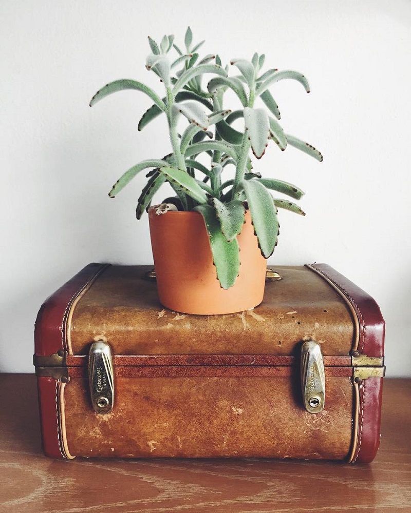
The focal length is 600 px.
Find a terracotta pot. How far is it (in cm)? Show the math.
Position in the image: (199, 267)
Endpoints: (150, 234), (260, 301)
Size in pixels = sqrt((260 - 150)^2 + (301 - 234)^2) = 129 px
Actual size: about 13.7 cm
Depth = focal length * actual size / size in pixels = 600 * 13.7 / 129 = 63.7 cm
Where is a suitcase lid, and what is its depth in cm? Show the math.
Position in the image: (210, 336)
Endpoints: (38, 318), (382, 320)
Size in pixels = sqrt((382 - 38)^2 + (320 - 318)^2) = 344 px
Actual size: about 36.4 cm
Depth = focal length * actual size / size in pixels = 600 * 36.4 / 344 = 63.5 cm
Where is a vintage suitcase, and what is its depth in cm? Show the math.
Position in the image: (209, 371)
Endpoints: (37, 369), (384, 374)
Size in pixels = sqrt((384 - 37)^2 + (374 - 369)^2) = 347 px
Actual size: about 36.8 cm
Depth = focal length * actual size / size in pixels = 600 * 36.8 / 347 = 63.6 cm
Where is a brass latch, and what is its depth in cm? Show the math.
Position in the image: (313, 377)
Endpoints: (310, 340), (315, 413)
Size in pixels = sqrt((315 - 310)^2 + (413 - 340)^2) = 73 px
Actual size: about 7.6 cm
Depth = focal length * actual size / size in pixels = 600 * 7.6 / 73 = 62.5 cm
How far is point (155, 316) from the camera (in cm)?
63.6
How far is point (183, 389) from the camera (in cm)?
63.2
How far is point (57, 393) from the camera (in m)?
0.636
